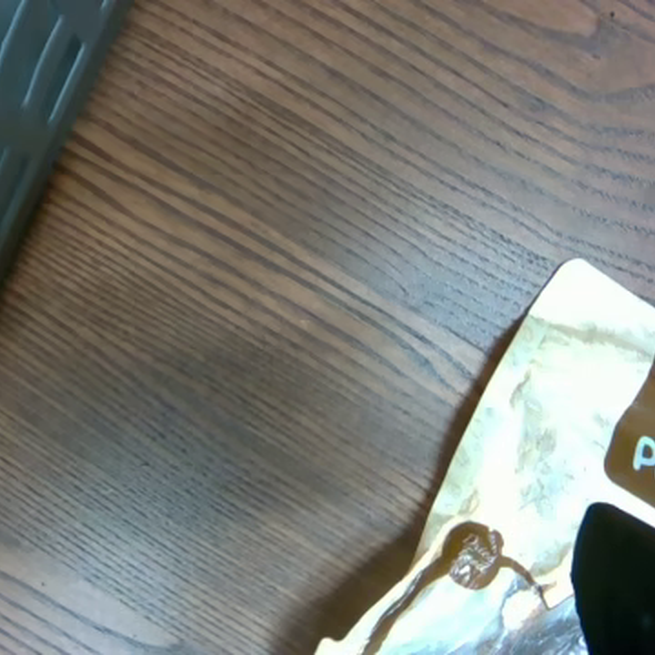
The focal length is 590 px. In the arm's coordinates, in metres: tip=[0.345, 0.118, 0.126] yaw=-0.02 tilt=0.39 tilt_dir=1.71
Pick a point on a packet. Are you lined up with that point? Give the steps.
Packet: at (624, 419)
Where the gripper would land: (275, 393)
Gap right in the picture: about 0.119 m
Gap up in the picture: about -0.003 m
Picture right, in the arm's axes = (cos(yaw), sin(yaw)) = (cos(-0.02), sin(-0.02)) = (1.000, -0.020)
Picture up, in the arm's axes = (-sin(yaw), cos(yaw)) = (0.020, 1.000)
Move = gap right * picture right + gap up * picture up = 0.119 * (1.000, -0.020) + (-0.003) * (0.020, 1.000) = (0.119, -0.005) m
Goal = tip + move = (0.345, 0.118) + (0.119, -0.005) = (0.464, 0.113) m
Distance to move = sqrt(0.119^2 + (-0.005)^2) = 0.119 m
Lined up (within 0.02 m)? 0.119 >= 0.02, so no
